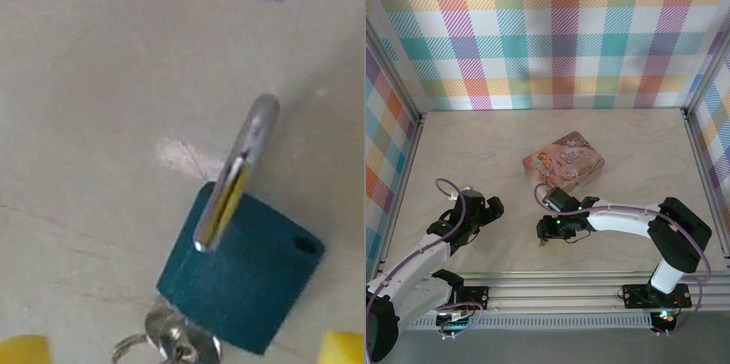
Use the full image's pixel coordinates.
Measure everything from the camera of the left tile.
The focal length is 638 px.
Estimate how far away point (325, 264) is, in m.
0.116
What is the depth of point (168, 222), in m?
0.131
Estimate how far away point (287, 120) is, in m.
0.112
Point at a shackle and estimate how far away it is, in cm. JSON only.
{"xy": [238, 167], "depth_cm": 10.7}
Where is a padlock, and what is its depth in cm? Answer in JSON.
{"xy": [241, 269], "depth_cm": 11.4}
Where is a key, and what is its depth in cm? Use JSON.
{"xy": [185, 348], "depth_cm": 13.5}
